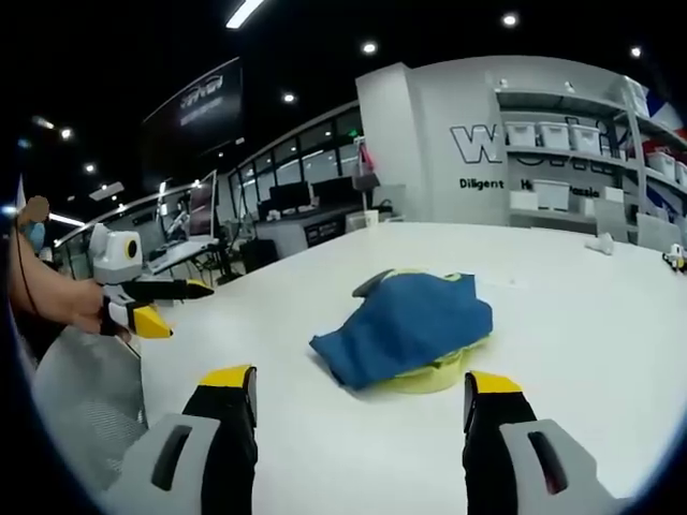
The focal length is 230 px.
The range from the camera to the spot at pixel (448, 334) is nine inches.
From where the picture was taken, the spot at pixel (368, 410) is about eight inches away.
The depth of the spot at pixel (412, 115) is eighty-three inches.
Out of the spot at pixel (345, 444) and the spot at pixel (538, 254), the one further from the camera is the spot at pixel (538, 254).
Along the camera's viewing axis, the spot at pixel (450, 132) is eighty-four inches out.
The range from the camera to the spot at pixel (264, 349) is twelve inches.
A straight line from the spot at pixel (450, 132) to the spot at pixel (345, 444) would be one hundred thirteen inches long.
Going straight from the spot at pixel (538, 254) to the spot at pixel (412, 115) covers ninety-three inches.
